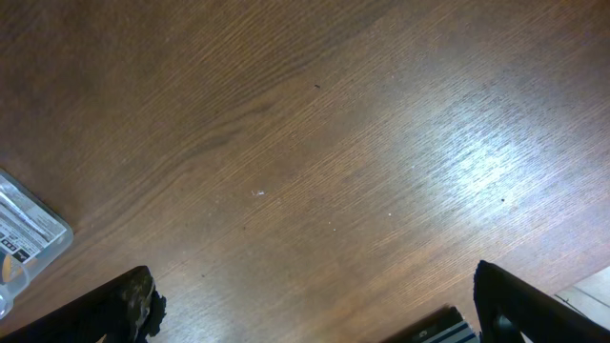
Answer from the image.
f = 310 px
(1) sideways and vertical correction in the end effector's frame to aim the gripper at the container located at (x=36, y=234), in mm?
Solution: You'd move 243 mm left and 98 mm down.
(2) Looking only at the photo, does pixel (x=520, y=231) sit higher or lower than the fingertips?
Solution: Pixel (x=520, y=231) is higher in the photo.
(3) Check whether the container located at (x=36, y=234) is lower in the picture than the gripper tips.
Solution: No.
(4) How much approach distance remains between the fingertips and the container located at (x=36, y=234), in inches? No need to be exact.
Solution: The container located at (x=36, y=234) is 6 in ahead.
